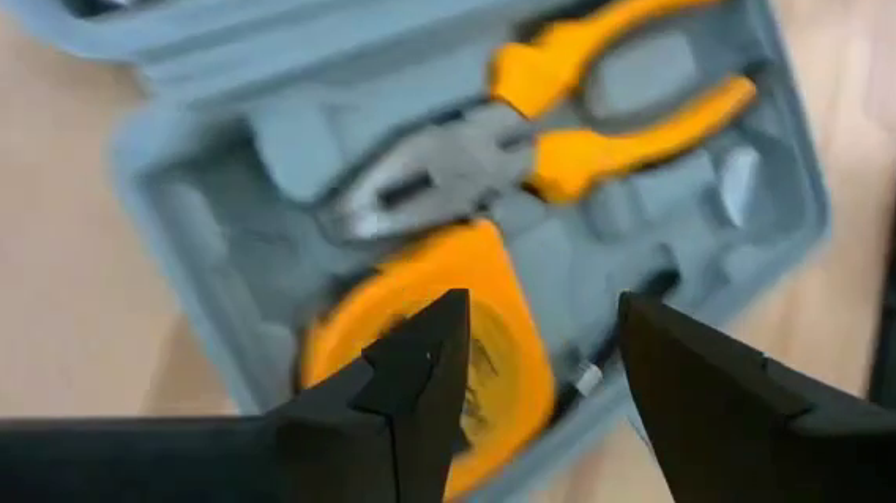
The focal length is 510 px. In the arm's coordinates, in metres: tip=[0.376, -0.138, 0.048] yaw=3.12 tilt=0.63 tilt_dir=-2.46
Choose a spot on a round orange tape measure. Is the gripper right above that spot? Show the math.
Round orange tape measure: at (505, 349)
Going straight down, the gripper lands at: (492, 300)
Error right in the picture ≈ 0.005 m
Error up in the picture ≈ -0.013 m
Picture right, in the arm's axes = (cos(yaw), sin(yaw)) = (cos(3.12), sin(3.12)) = (-1.000, 0.022)
Picture up, in the arm's axes = (-sin(yaw), cos(yaw)) = (-0.022, -1.000)
Move = error right × picture right + error up × picture up = 0.005 × (-1.000, 0.022) + (-0.013) × (-0.022, -1.000) = (-0.005, 0.013) m
Goal = tip + move = (0.376, -0.138) + (-0.005, 0.013) = (0.371, -0.125) m
Length of the move = √((-0.005)² + 0.013²) = 0.014 m
Lined up (within 0.02 m)? 0.014 < 0.02, so yes
